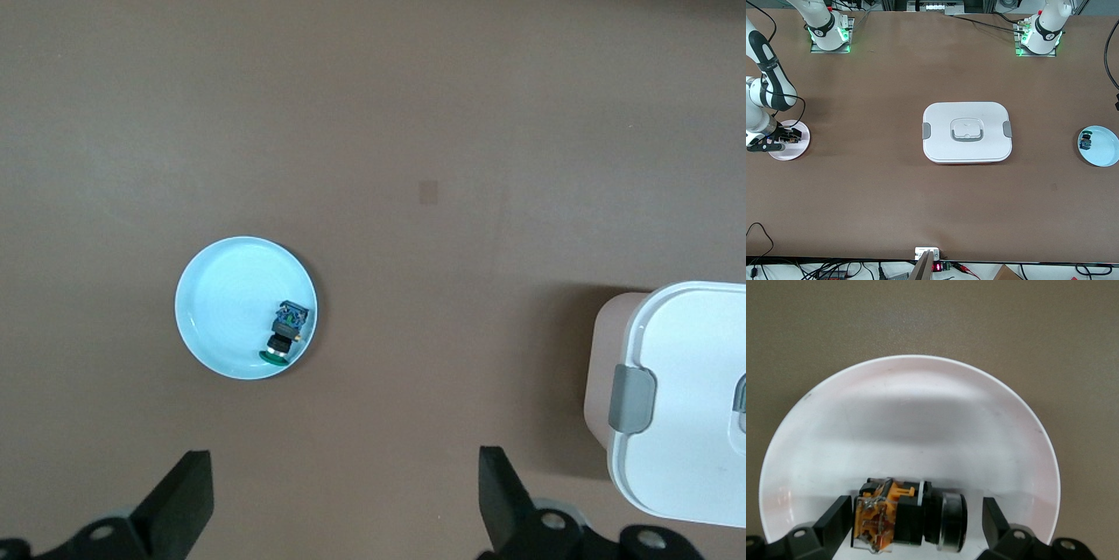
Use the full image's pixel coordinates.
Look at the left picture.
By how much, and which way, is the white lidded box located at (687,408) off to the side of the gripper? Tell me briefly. 312 millimeters to the right or so.
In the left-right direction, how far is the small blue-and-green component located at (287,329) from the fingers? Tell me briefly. For the small blue-and-green component located at (287,329): 102 millimeters to the left.
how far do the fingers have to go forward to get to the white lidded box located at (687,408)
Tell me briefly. 266 millimeters more.
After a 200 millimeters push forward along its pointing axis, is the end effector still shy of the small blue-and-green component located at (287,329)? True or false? True
